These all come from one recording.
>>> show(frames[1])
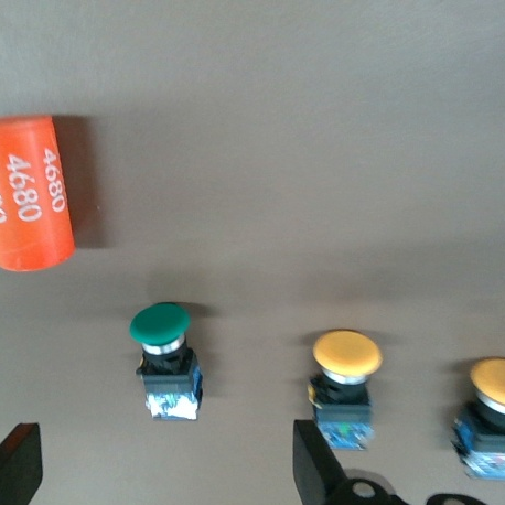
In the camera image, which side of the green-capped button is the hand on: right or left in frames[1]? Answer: Right.
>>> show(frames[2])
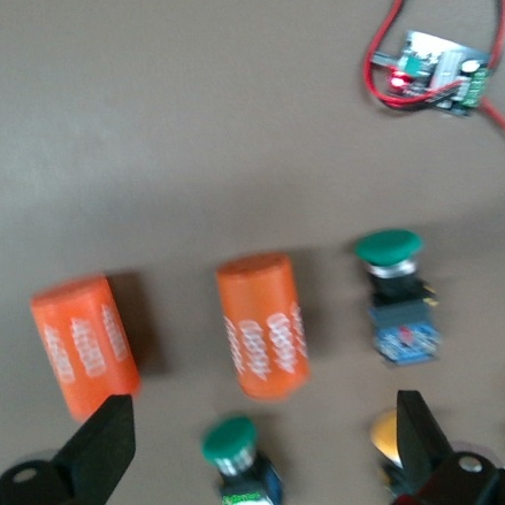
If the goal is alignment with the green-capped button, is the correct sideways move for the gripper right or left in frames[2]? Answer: Right.
